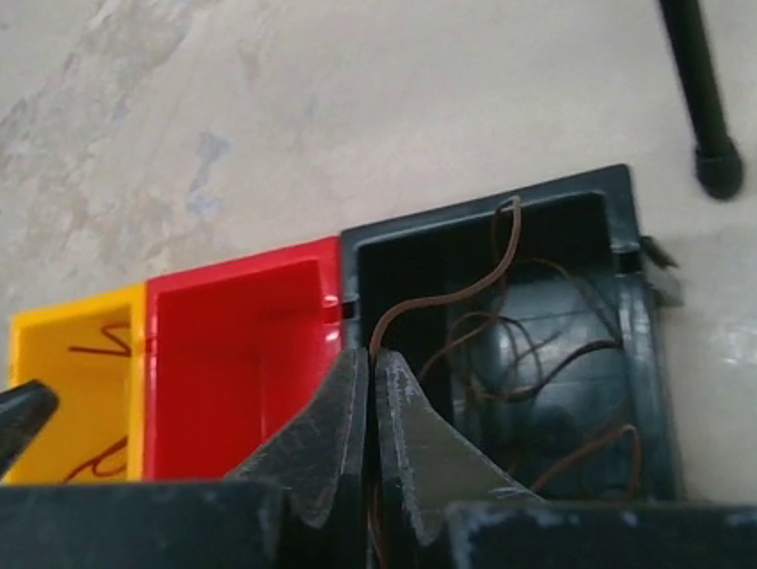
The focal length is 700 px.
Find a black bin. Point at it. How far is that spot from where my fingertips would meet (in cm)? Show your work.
Where the fingertips would meet: pixel (373, 367), depth ≈ 14.9 cm
Black bin: pixel (585, 432), depth ≈ 30.1 cm
Ahead = object depth - fingertip depth = 30.1 - 14.9 = 15.2 cm
Right of the fingertips ≈ 9.0 cm
Down from the fingertips ≈ 4.7 cm
Distance = sqrt(ahead^2 + right^2 + down^2) = sqrt(15.2^2 + 9.0^2 + 4.7^2) = 18.3 cm
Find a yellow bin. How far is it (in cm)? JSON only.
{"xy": [84, 347], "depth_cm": 43.0}
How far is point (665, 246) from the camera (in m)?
0.30
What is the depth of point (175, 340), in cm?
36.3
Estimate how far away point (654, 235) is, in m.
0.30
